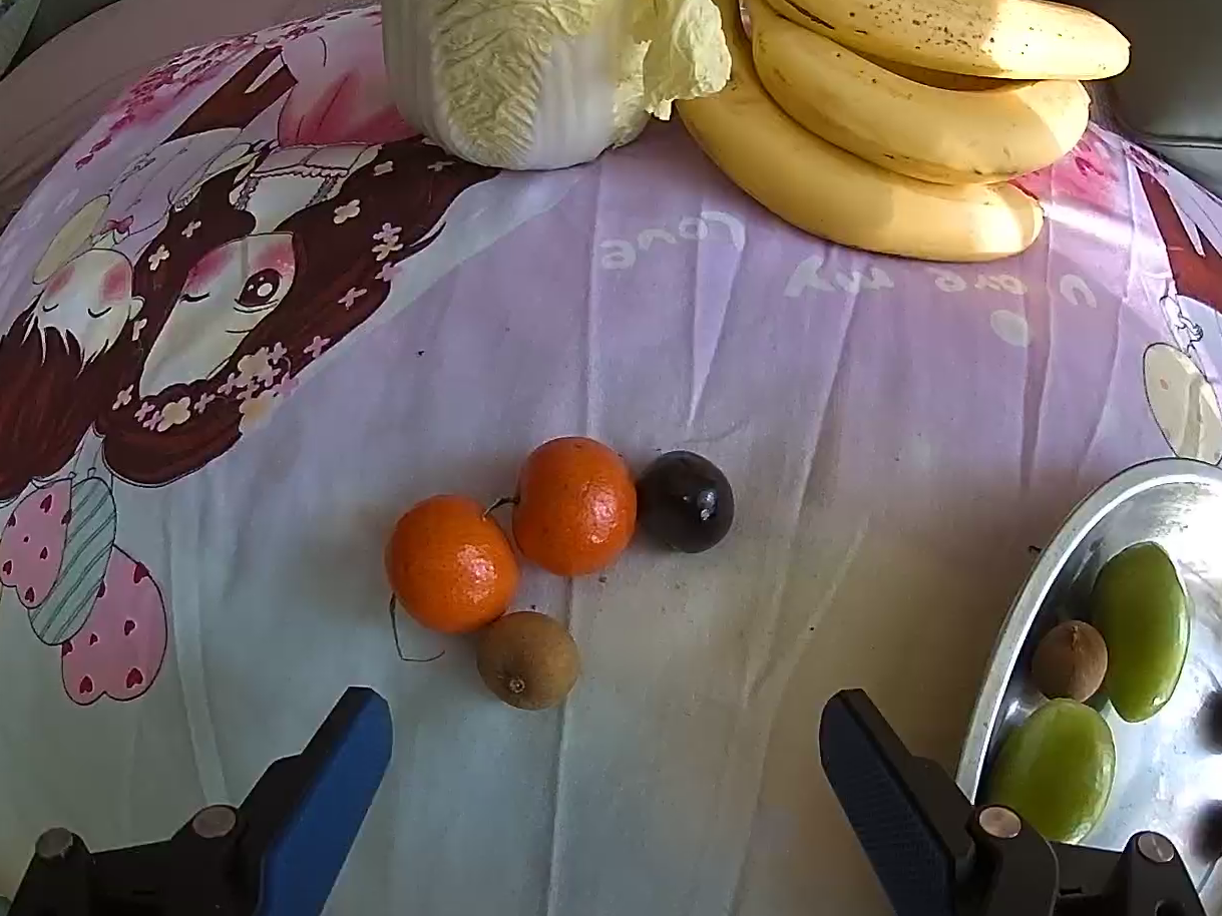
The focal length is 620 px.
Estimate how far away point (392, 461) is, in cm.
18.7
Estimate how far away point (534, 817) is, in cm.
15.3
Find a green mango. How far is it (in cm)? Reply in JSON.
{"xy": [1053, 772], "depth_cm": 12.0}
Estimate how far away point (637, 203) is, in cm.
20.9
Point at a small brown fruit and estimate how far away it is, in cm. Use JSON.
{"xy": [529, 663], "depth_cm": 14.9}
